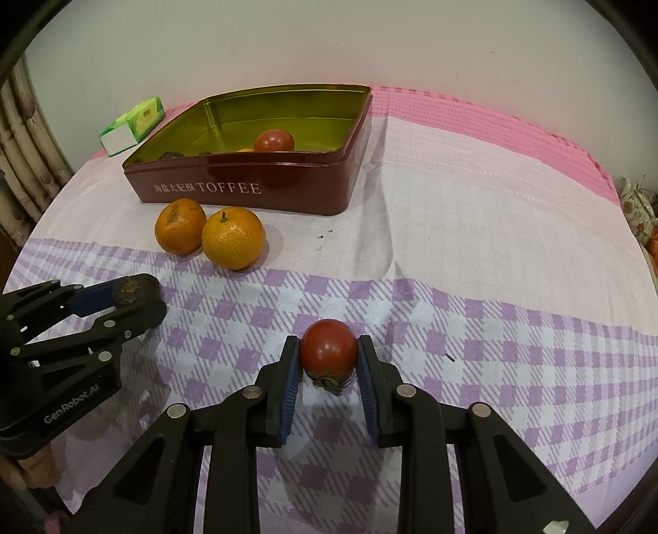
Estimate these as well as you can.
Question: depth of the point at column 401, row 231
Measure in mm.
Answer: About 168 mm.

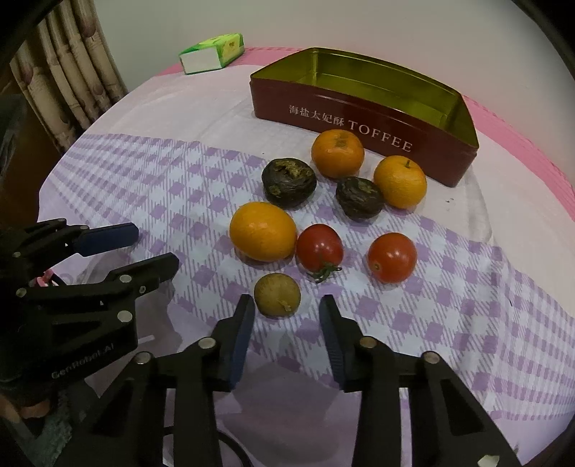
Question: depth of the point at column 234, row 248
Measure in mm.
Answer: About 150 mm.

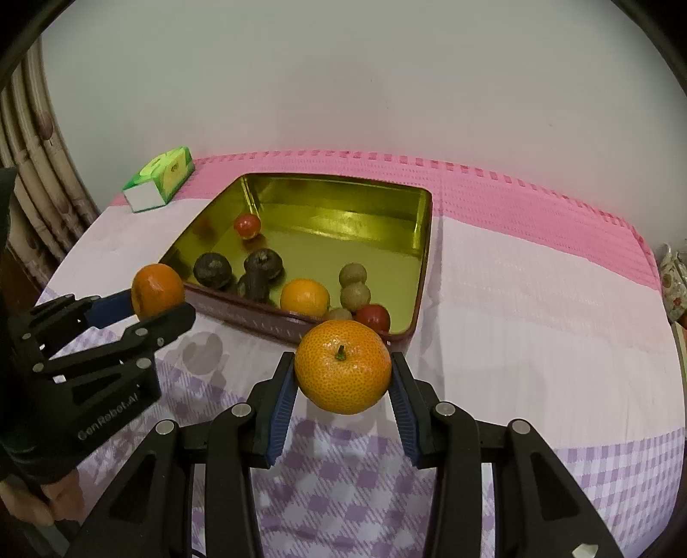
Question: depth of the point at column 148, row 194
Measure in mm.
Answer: About 359 mm.

